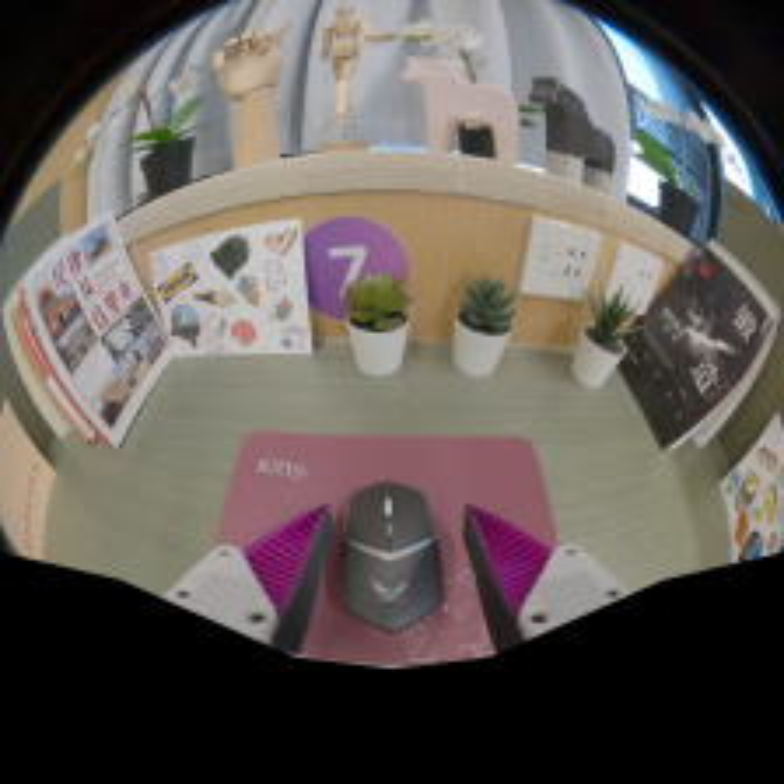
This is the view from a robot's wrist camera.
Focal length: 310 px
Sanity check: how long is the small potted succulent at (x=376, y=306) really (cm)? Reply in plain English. Lengthwise, the small potted succulent at (x=376, y=306) comes in at around 9.7 centimeters.
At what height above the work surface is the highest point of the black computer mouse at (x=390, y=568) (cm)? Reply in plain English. The top of the black computer mouse at (x=390, y=568) is 4.2 centimeters above the work surface.
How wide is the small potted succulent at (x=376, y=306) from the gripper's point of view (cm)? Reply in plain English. To grasp the small potted succulent at (x=376, y=306), the gripper must open about 5.6 centimeters.
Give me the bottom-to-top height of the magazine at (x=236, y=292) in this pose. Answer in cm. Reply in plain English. In this pose, the height of the magazine at (x=236, y=292) is 14.1 centimeters.
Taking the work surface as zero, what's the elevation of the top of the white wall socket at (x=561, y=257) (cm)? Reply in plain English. Measured up from the work surface, the highest point of the white wall socket at (x=561, y=257) is at 15.7 centimeters.
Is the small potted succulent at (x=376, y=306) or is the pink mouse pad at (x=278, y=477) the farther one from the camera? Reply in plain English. Between the small potted succulent at (x=376, y=306) and the pink mouse pad at (x=278, y=477), the greater distance from the camera belongs to the small potted succulent.
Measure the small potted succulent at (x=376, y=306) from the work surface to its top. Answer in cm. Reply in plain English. The small potted succulent at (x=376, y=306) stands 9.2 centimeters high.
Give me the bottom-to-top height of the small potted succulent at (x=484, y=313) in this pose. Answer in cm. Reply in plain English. The small potted succulent at (x=484, y=313) rises 9.4 centimeters from the work surface.
